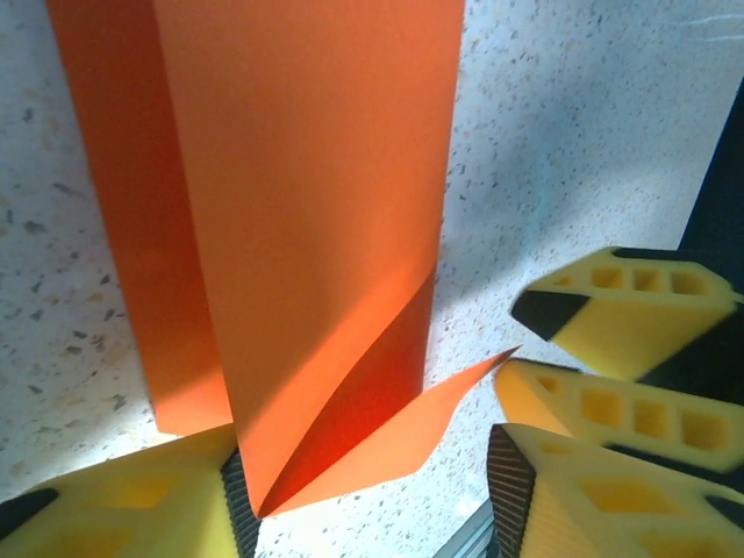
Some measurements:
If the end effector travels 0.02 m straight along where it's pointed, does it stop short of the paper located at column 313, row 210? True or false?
True

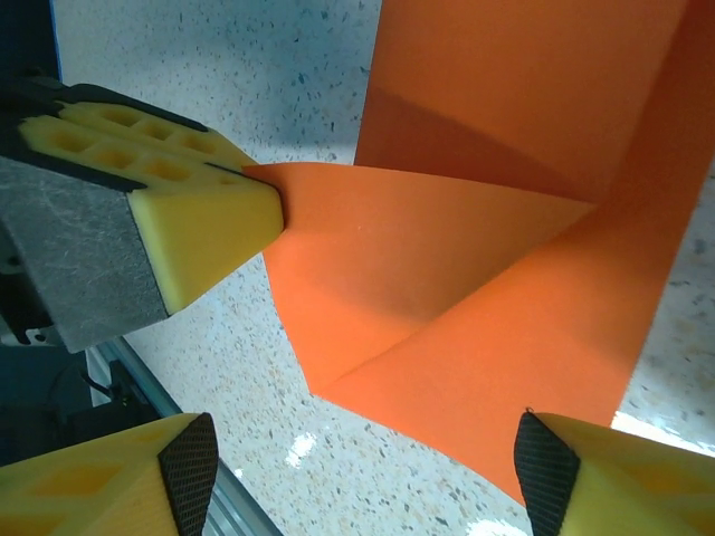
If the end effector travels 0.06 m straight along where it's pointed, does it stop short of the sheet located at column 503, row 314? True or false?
False

